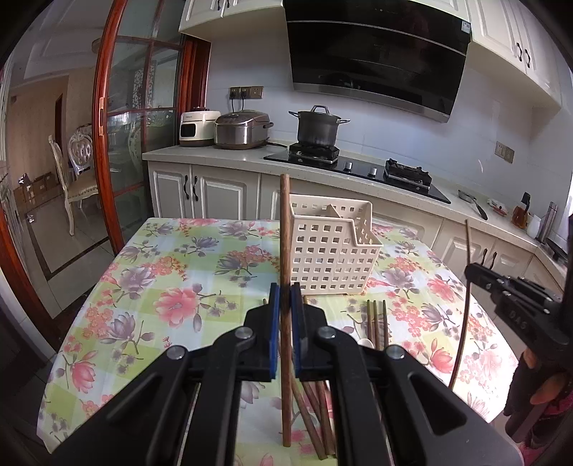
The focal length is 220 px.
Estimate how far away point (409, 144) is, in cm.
107.0
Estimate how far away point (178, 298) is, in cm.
32.0
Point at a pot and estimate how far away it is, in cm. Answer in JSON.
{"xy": [317, 127], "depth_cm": 90.0}
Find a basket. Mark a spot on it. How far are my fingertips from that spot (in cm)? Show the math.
Where the fingertips would meet: at (285, 293), depth ≈ 13.1 cm
Basket: at (335, 248), depth ≈ 31.5 cm
Ahead = object depth − fingertip depth = 31.5 − 13.1 = 18.4 cm
Right of the fingertips ≈ 7.2 cm
Down from the fingertips ≈ -1.7 cm
Straight-line distance = √(ahead² + right² + down²) = √(18.4² + 7.2² + (-1.7)²) = 19.8 cm
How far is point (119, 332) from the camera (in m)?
0.235
